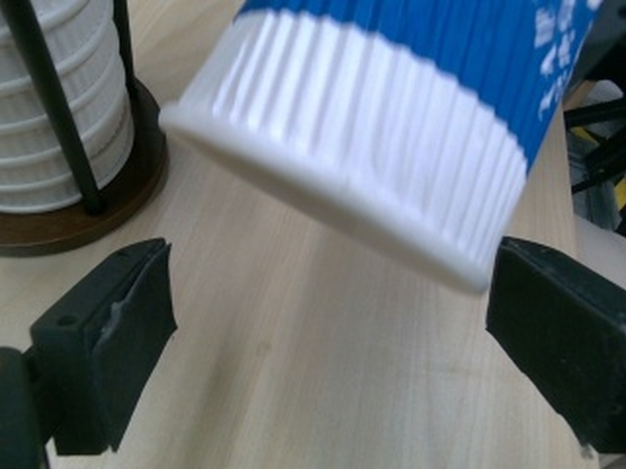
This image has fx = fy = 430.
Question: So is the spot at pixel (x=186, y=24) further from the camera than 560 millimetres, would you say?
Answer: No.

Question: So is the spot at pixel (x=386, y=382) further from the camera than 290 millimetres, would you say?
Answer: No.

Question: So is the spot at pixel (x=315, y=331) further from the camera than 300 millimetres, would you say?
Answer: No.

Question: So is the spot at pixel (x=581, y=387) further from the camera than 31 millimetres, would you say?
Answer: Yes.

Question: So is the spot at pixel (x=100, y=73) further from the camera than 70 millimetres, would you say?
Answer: Yes.

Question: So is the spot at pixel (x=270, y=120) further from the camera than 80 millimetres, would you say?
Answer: No.

